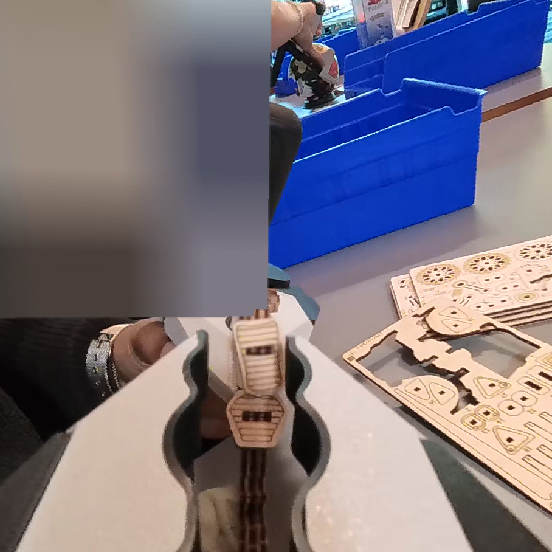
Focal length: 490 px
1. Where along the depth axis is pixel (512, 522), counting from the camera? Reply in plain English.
I'd say 7.2 centimeters.
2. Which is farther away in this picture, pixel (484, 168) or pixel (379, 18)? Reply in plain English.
Pixel (379, 18) is the more distant one.
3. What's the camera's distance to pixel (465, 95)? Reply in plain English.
It's roughly 52.8 centimeters from the lens.
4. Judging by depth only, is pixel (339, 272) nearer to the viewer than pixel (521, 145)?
yes
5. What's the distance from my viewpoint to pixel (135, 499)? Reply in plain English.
Around 7.2 centimeters.
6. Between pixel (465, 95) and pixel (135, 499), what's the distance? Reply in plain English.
I get 53.6 centimeters.
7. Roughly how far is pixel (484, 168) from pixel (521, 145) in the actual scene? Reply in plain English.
My estimate is 7.6 centimeters.
